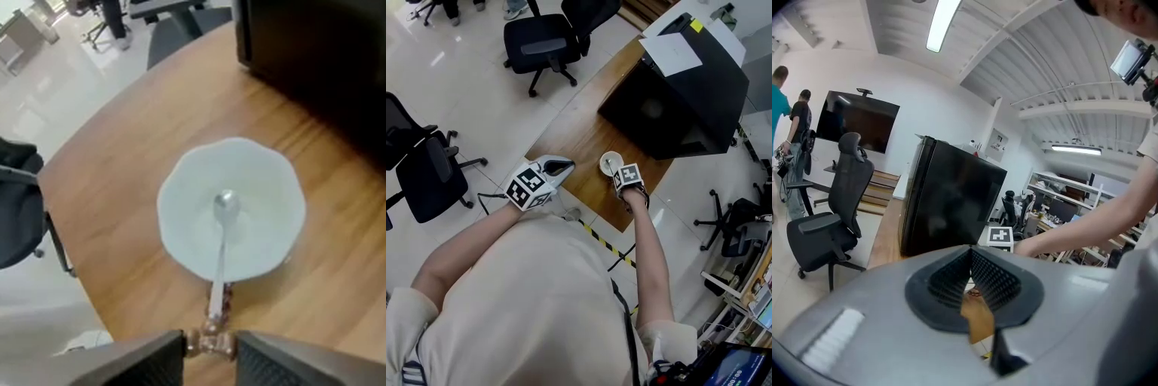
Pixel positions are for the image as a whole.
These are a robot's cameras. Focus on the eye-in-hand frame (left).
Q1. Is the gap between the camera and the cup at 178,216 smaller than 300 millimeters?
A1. Yes

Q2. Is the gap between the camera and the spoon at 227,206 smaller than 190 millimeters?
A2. Yes

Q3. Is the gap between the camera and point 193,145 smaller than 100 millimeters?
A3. No

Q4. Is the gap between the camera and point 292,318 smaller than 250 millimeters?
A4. Yes

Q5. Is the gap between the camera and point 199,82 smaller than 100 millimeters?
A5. No

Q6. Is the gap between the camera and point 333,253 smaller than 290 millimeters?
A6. Yes

